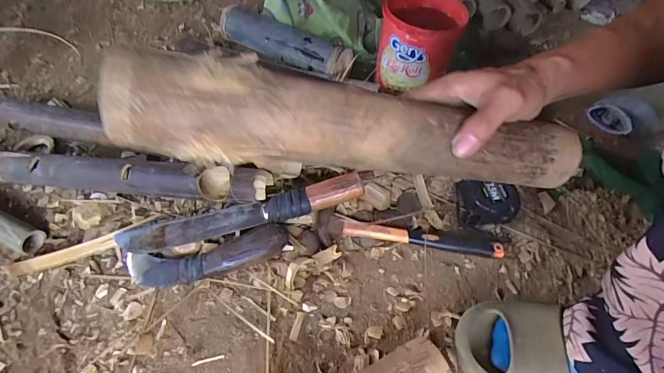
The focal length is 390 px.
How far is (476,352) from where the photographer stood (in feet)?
1.52

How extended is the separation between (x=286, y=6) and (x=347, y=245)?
48.6 cm

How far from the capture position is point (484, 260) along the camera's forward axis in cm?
55.4

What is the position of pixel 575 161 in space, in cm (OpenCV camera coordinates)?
(22.4, -2.3, 36.2)

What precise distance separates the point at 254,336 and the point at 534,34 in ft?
2.85

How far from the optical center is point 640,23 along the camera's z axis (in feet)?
1.11

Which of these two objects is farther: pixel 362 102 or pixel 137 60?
pixel 362 102

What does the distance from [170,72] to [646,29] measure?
0.39 meters

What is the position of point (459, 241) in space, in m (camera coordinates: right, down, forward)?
(0.181, 0.078, 0.554)

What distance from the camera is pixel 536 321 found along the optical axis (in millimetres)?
463

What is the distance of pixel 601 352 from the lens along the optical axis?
0.41 m

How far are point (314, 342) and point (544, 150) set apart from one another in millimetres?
341

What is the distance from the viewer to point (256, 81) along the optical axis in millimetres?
268

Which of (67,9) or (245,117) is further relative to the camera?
(67,9)

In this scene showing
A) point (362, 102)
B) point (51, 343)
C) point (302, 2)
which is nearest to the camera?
point (362, 102)

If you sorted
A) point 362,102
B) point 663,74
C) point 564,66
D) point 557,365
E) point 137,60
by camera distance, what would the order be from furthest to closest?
point 557,365 → point 663,74 → point 564,66 → point 362,102 → point 137,60

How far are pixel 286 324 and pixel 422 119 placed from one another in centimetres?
32.3

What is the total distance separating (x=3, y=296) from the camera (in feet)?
1.70

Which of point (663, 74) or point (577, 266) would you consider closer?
point (663, 74)

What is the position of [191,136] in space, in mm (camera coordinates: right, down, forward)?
(-94, -33, 261)

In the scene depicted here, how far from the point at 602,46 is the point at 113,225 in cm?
61.7

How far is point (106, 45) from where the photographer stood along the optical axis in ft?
2.60

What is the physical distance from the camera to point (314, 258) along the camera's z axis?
21.02 inches
